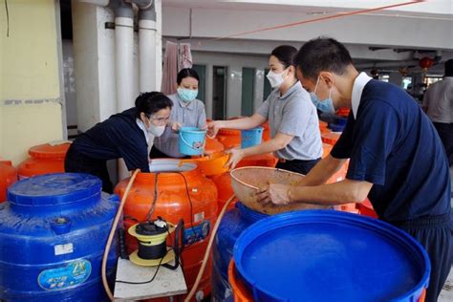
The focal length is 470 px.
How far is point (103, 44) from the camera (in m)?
3.219
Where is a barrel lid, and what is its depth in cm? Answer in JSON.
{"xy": [53, 189], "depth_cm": 221.1}
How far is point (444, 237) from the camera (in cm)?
180.7
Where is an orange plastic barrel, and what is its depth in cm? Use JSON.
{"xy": [44, 160], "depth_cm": 295.6}
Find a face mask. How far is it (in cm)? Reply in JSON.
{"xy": [324, 102], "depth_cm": 191.3}
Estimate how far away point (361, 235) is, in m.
1.713
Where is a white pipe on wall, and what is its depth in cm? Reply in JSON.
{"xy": [124, 62], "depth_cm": 321.1}
